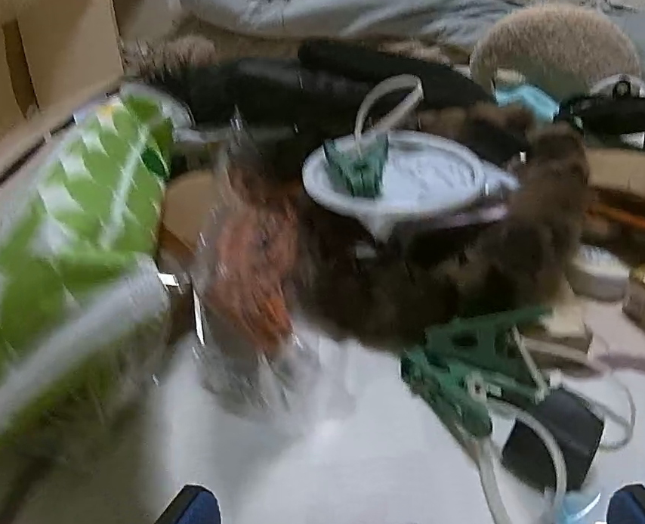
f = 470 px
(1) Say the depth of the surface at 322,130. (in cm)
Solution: Looks like 24.8 centimeters.
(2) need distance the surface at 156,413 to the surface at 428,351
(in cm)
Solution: Roughly 11.0 centimeters in a straight line.
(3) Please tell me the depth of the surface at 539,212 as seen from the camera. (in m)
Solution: Maybe 0.174 meters.
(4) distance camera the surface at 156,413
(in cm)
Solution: That's 16.9 centimeters.
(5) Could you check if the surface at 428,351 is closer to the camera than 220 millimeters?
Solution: Yes
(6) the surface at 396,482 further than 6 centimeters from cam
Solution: Yes
